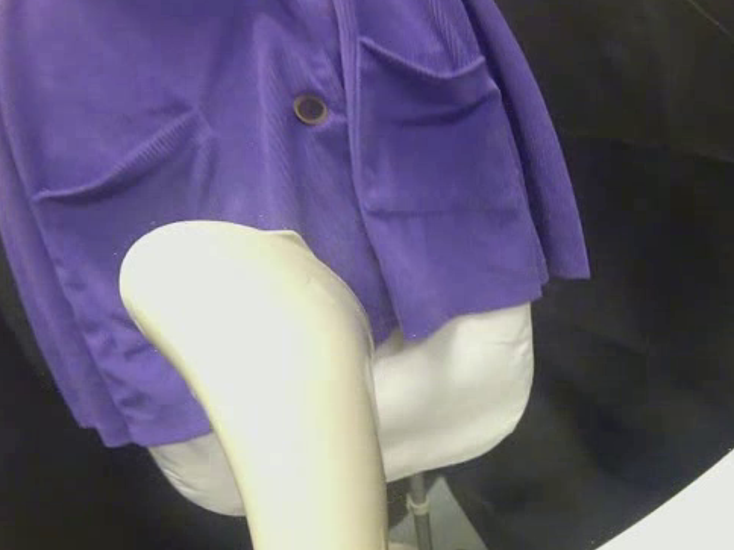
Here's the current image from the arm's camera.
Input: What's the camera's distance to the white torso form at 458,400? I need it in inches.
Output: 14.7
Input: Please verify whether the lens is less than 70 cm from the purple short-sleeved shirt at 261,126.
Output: yes
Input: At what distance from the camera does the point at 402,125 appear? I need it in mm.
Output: 309
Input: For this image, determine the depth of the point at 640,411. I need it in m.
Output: 0.756
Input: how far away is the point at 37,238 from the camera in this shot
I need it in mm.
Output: 287
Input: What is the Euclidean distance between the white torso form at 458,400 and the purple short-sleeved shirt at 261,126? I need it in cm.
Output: 26.9
